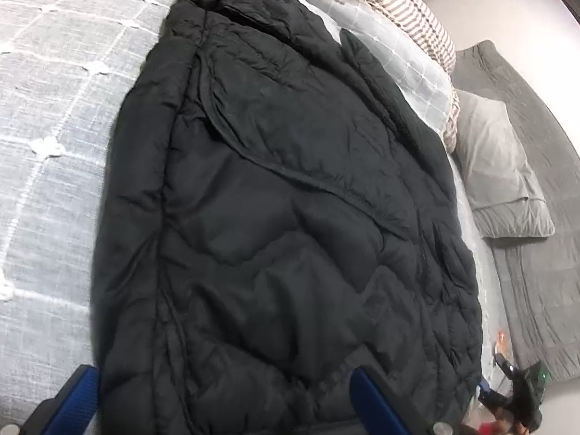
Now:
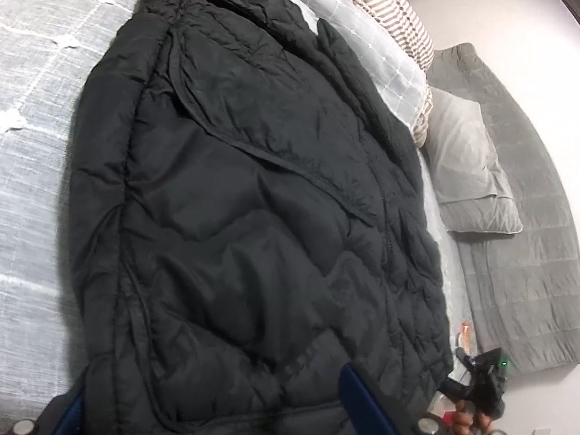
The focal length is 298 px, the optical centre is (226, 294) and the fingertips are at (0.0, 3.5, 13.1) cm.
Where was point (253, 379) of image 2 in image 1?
[287, 396]
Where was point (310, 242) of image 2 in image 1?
[344, 259]
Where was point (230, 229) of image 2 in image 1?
[263, 253]
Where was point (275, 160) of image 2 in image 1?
[307, 179]
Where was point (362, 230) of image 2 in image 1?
[396, 245]
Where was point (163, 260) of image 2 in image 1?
[198, 288]
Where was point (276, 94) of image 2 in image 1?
[305, 112]
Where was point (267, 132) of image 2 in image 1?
[298, 152]
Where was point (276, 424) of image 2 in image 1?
out of view
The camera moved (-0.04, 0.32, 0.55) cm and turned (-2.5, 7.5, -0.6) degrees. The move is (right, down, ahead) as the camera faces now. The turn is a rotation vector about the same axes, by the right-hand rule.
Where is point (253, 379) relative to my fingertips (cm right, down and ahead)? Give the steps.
Match in image 1: (287, 396)
Lens distortion: small
Without the rotation = (287, 396) rotated by (2.5, -7.5, 0.6) degrees = (246, 380)
Shift in x = 246 - 253 = -7 px, too small to triangulate
Depth by eye ≈ 12.9 cm
Right of the camera = (x - centre x) · depth / focal length = (253 - 226) · 12.9 / 298 = 1.2 cm
Down from the camera = (y - centre y) · depth / focal length = (379 - 294) · 12.9 / 298 = 3.7 cm
Offset = (right, down, depth) - fingertips = (1.2, 3.7, 12.9) - (0.0, 3.5, 13.1) = (1.2, 0.2, -0.2) cm
Would the fingertips close on that exact spot? yes
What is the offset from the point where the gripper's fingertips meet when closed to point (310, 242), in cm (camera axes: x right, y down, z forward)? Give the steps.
Match in image 1: (344, 259)
Lens distortion: small
Without the rotation = (344, 259) rotated by (2.5, -7.5, 0.6) degrees = (302, 248)
Shift in x = 302 - 310 = -8 px, too small to triangulate
Depth by eye ≈ 15.9 cm
Right of the camera ≈ 4.7 cm
Down from the camera ≈ -2.9 cm
Offset = (right, down, depth) - fingertips = (4.7, -2.9, 15.9) - (0.0, 3.5, 13.1) = (4.7, -6.4, 2.8) cm
Would the fingertips close on that exact spot? no
